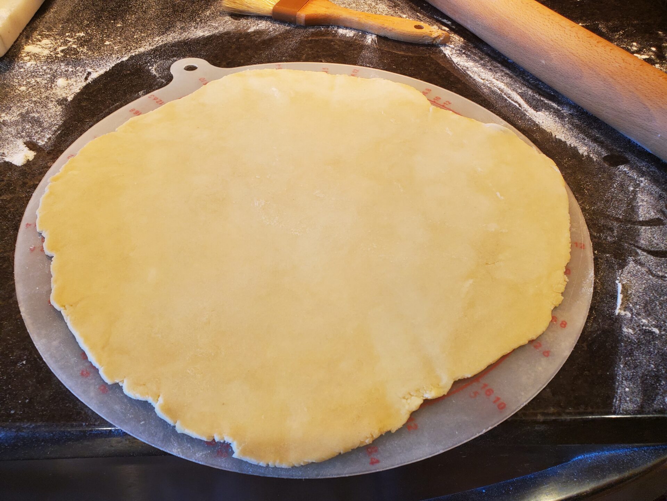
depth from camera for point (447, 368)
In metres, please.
The depth is 0.329 m.
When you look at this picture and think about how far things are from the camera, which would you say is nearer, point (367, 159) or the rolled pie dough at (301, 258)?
That would be the rolled pie dough at (301, 258).
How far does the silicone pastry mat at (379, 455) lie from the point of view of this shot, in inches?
12.3 in from the camera.
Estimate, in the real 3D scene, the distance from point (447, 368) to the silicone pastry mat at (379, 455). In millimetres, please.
roughly 65 mm
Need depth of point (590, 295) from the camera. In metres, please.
Looks like 0.378 m.
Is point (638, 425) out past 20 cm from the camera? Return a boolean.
true
